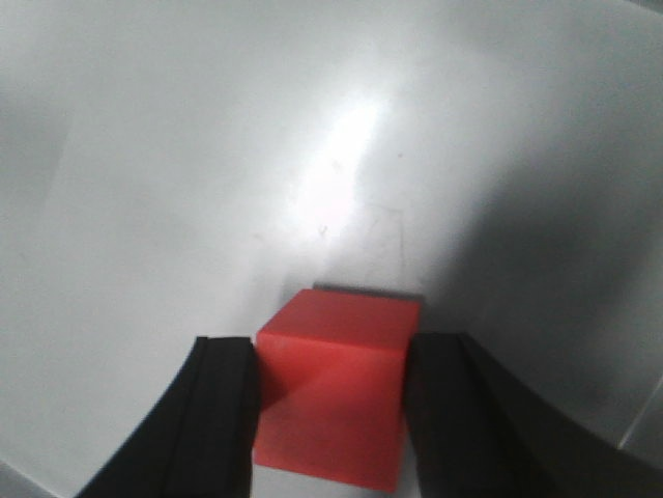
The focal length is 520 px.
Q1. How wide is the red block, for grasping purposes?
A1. 3.1 centimeters

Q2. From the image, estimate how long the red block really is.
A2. 4.7 centimeters

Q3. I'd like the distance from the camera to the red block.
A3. 11.1 centimeters

